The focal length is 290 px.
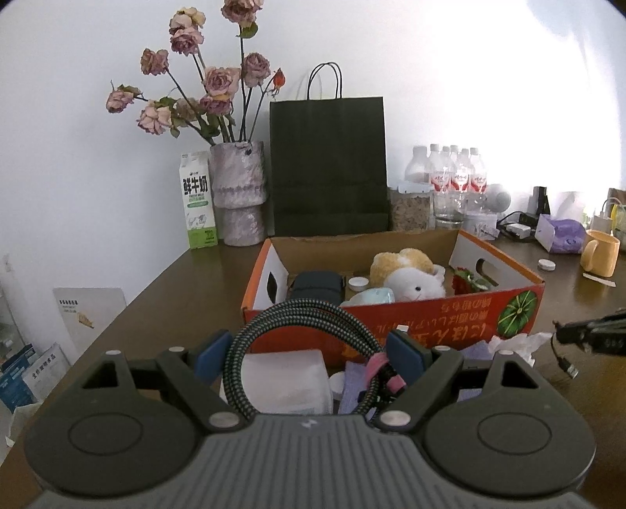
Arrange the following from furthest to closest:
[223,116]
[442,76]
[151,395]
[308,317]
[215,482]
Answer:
1. [442,76]
2. [223,116]
3. [151,395]
4. [308,317]
5. [215,482]

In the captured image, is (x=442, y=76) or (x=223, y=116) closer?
(x=223, y=116)

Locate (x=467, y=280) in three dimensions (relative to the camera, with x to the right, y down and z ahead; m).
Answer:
(0.206, 0.024, 0.345)

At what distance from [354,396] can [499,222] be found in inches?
28.28

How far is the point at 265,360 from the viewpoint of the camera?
9.07 inches

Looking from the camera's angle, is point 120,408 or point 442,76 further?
point 442,76

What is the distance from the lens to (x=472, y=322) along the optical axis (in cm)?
26.0

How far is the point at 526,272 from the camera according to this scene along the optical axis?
287mm

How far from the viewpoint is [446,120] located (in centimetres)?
65.9

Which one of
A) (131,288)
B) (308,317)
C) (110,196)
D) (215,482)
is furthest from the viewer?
(131,288)

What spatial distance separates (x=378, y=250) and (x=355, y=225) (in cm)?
19.0

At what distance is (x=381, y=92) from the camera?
0.642 meters

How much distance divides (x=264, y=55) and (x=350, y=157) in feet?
1.205

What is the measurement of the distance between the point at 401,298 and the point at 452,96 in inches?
25.18

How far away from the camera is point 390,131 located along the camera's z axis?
680 mm

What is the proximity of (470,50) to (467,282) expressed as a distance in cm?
71.6

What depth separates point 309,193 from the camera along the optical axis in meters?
0.629

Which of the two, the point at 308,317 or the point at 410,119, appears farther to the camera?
the point at 410,119

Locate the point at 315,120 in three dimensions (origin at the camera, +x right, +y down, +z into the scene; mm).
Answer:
(9, -307, 582)

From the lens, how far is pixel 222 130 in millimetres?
568

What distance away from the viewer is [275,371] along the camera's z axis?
219mm

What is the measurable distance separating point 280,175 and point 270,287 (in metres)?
0.340

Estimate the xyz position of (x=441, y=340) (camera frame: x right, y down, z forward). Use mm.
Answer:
(131, 78, 266)
